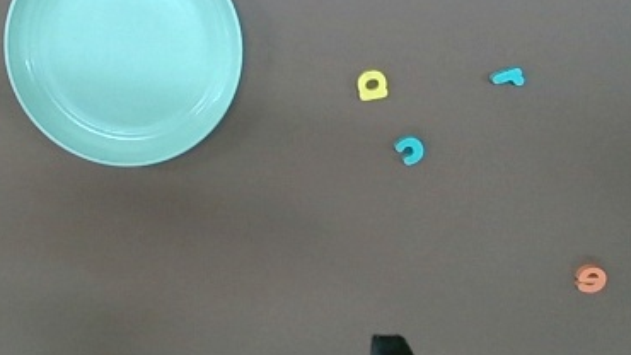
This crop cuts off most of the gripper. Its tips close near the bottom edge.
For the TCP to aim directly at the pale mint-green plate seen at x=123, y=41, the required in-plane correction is 71 millimetres to the left and 76 millimetres up.
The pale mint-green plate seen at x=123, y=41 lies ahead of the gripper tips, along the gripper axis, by 409 millimetres.
